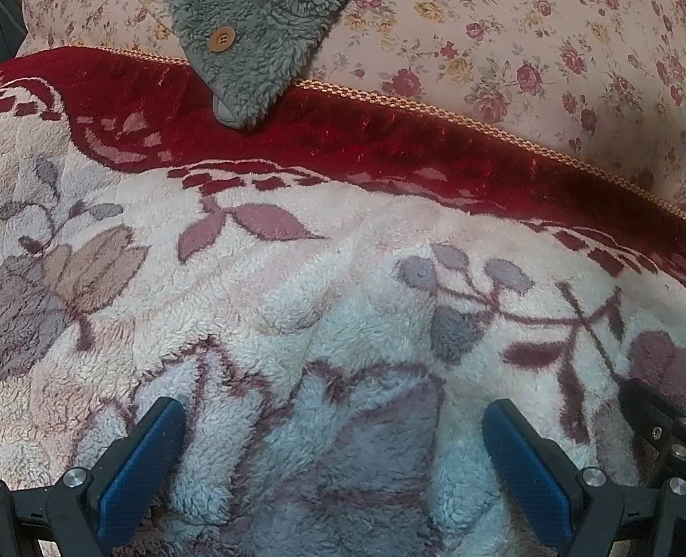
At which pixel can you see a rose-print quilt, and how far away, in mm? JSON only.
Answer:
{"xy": [538, 29], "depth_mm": 227}

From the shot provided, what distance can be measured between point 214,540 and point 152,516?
0.02 m

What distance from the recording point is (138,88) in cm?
26.3

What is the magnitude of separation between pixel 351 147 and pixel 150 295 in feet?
0.65

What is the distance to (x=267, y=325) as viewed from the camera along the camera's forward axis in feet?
0.43

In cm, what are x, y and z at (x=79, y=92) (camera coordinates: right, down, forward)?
(-25.8, -19.0, 23.9)

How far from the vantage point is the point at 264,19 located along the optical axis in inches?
9.04

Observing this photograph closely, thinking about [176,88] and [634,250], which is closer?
[634,250]

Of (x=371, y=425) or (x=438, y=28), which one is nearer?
(x=371, y=425)

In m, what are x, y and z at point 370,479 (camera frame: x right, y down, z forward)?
(0.008, 0.053, 0.083)

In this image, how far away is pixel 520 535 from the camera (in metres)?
0.07

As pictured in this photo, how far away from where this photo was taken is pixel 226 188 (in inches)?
8.72

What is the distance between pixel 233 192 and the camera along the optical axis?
0.22 metres

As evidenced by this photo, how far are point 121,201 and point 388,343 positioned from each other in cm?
21.7

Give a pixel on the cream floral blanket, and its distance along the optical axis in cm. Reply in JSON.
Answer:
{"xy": [338, 286], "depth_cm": 14.6}

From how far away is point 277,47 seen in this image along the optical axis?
9.39 inches

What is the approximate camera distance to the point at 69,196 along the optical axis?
21.2 centimetres

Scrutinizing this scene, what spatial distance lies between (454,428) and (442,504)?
0.03 meters

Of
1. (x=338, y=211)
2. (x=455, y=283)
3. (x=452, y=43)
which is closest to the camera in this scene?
(x=455, y=283)
